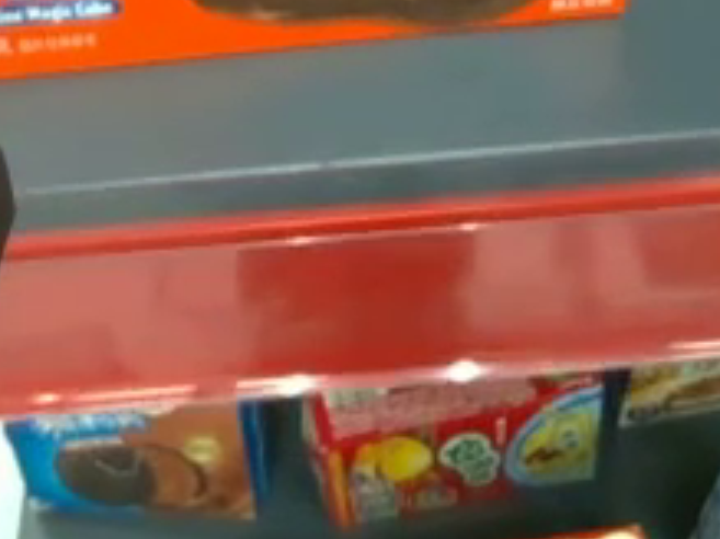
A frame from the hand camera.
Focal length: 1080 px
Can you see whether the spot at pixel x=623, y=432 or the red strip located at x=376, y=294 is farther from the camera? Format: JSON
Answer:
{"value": "spot at pixel x=623, y=432"}
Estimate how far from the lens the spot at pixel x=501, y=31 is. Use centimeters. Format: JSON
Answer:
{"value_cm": 23.3}
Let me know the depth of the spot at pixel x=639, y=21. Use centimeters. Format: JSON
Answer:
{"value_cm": 23.3}
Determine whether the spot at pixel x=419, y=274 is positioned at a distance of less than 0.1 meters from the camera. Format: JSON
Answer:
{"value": false}
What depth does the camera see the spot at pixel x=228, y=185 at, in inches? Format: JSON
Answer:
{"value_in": 8.2}
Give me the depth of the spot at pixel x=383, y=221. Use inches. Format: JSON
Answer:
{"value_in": 8.2}
